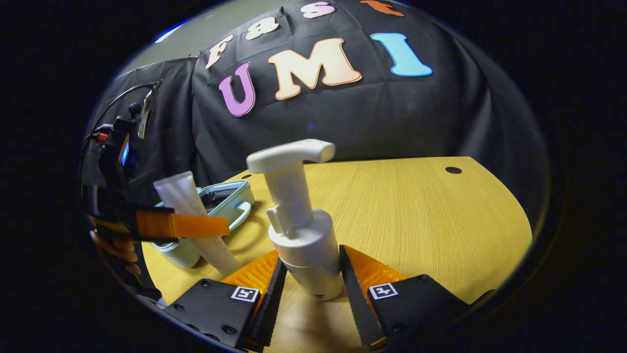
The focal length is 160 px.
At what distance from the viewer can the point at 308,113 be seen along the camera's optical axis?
627 millimetres

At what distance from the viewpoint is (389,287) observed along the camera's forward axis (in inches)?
2.36

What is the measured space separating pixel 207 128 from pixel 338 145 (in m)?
0.942

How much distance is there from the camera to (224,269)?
164mm

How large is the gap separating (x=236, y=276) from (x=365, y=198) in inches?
12.34

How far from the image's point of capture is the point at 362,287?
0.072 meters

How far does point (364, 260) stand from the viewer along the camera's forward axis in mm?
106

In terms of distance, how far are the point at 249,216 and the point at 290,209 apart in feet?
1.118

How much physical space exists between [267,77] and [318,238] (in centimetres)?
82.7

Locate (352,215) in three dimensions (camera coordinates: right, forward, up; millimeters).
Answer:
(74, 292, -74)

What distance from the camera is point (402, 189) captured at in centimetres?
34.1

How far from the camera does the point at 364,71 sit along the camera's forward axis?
1.516ft

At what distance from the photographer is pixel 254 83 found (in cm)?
62.3

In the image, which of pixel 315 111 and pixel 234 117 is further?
pixel 234 117

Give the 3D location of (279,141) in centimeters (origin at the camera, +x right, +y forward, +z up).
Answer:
(-16.7, 74.1, 22.3)

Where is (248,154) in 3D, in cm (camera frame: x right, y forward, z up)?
(-38.2, 86.0, 17.9)

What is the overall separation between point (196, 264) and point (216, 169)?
1002mm

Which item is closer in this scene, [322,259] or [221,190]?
[322,259]

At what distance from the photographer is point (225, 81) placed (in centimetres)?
67.5

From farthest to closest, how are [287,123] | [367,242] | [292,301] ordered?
[287,123] > [367,242] > [292,301]

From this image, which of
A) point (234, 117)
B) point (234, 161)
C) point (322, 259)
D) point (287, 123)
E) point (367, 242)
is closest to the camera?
point (322, 259)

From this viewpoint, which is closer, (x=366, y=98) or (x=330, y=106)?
(x=366, y=98)

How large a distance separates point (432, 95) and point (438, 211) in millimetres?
538
